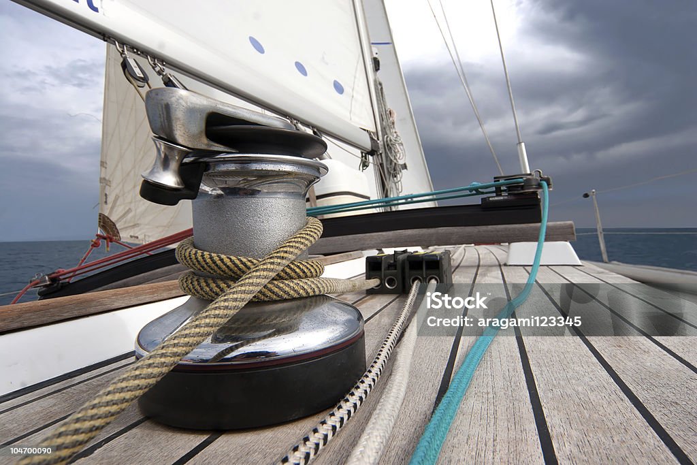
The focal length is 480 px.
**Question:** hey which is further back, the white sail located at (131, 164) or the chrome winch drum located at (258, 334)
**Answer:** the white sail

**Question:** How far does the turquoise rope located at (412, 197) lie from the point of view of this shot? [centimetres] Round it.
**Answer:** about 97 centimetres

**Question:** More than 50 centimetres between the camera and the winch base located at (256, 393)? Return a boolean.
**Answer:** false

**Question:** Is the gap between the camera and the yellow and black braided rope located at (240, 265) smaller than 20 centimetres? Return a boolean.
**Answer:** false

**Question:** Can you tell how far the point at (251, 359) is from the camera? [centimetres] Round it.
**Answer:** about 31 centimetres

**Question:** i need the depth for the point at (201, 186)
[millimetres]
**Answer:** about 345 millimetres

